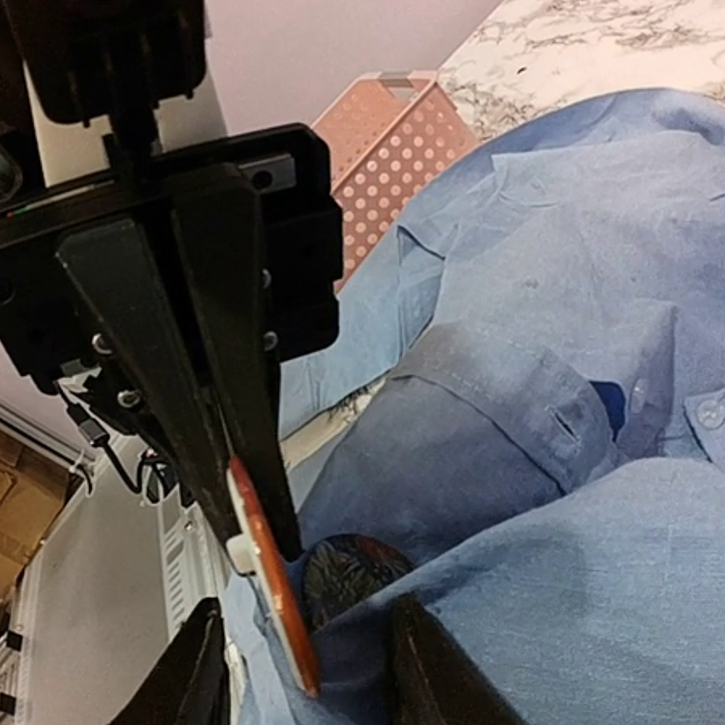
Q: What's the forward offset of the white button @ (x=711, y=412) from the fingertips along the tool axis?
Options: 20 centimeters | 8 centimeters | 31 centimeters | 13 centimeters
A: 8 centimeters
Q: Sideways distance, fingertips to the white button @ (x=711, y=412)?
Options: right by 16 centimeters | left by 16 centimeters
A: right by 16 centimeters
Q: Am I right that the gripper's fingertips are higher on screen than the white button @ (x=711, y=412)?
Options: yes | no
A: no
